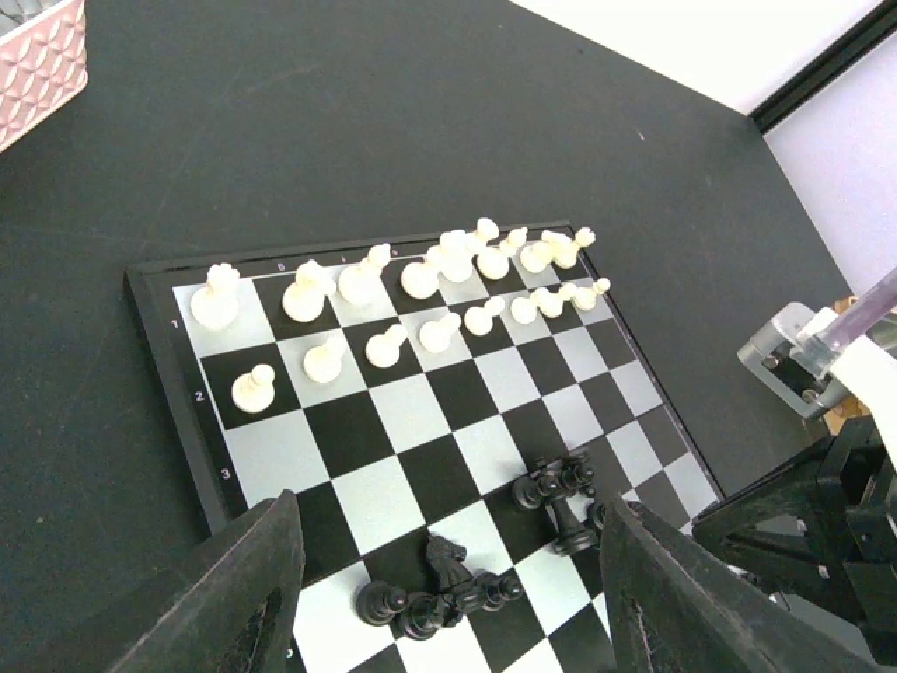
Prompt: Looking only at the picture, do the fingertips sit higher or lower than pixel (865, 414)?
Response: lower

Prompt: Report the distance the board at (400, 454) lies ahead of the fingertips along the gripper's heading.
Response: 12.0 centimeters

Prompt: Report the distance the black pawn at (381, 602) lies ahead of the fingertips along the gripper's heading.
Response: 6.3 centimeters

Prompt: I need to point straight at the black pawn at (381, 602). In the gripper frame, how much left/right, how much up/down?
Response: 2.6 centimeters to the left; 9.7 centimeters down

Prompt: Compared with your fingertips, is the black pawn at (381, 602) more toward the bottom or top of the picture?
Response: bottom

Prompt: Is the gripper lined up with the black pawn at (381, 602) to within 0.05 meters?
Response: no

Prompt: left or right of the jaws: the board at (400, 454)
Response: left

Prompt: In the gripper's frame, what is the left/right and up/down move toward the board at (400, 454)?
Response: 2.4 centimeters to the left; 7.6 centimeters down

